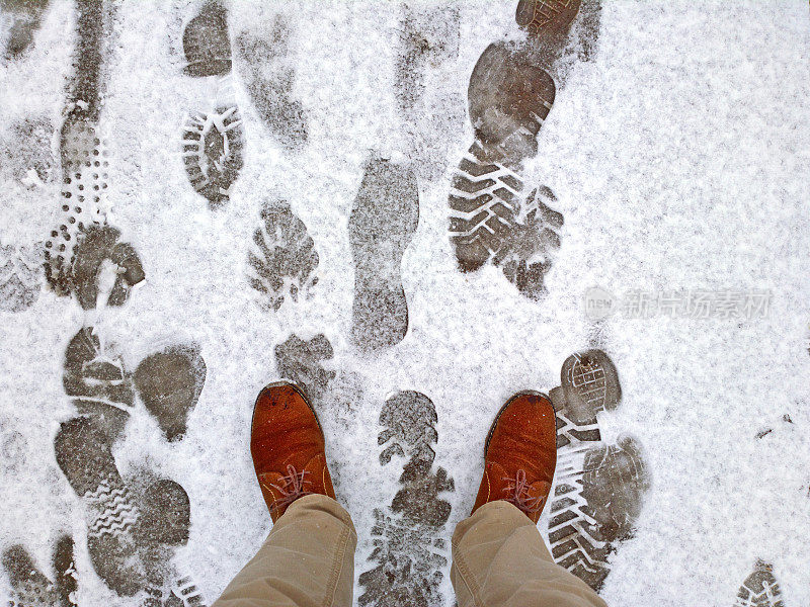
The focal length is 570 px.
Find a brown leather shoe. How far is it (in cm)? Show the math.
Location: (288, 448)
Edges: (278, 383), (295, 500)
Span in the image = √((295 − 278)² + (500 − 383)²) = 118 px
Actual span ≈ 17.0 cm
Distance from the camera = focal length × actual span ÷ span in the image = 570 × 17.0 ÷ 118 = 82.1 cm
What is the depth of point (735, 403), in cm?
86.5
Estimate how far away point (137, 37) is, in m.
0.841
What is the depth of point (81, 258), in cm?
84.1
